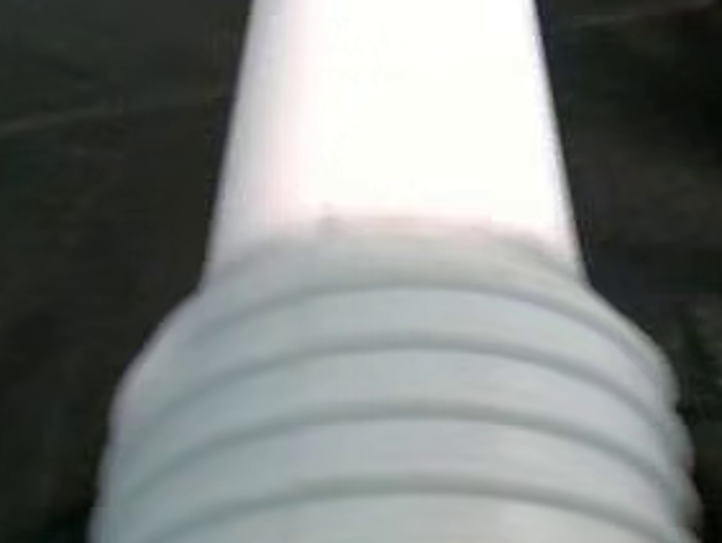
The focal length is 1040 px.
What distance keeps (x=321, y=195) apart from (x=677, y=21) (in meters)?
0.103

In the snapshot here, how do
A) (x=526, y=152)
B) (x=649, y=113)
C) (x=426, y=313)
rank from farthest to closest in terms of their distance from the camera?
(x=649, y=113), (x=526, y=152), (x=426, y=313)

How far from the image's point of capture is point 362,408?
6.4 centimetres

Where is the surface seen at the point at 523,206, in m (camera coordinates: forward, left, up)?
(0.088, -0.013, 0.005)

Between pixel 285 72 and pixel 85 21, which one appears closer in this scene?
pixel 285 72

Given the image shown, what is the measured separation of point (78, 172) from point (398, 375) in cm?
9.3

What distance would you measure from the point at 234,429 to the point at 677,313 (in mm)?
77

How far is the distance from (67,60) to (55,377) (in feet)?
0.209

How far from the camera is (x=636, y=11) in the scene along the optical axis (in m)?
0.168

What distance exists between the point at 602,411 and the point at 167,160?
3.67 inches

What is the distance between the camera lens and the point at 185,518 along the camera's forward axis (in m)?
0.062

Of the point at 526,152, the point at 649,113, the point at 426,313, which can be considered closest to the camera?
the point at 426,313

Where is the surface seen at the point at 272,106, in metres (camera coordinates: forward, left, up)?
(0.100, 0.008, 0.015)

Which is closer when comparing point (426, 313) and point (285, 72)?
point (426, 313)

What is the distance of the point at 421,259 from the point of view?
0.074m

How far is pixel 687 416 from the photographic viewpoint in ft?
0.264

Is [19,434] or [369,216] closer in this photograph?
[369,216]

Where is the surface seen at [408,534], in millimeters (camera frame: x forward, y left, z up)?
(58, -3, -15)

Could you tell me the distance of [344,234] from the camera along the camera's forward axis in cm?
7.9

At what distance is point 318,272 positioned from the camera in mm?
73

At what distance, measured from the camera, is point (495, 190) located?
0.286ft

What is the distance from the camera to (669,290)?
0.129 metres
